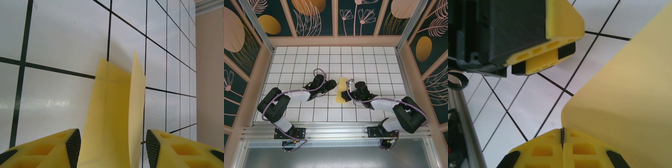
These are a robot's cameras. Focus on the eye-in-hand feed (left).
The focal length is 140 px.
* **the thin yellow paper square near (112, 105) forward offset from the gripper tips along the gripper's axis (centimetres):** 9.2
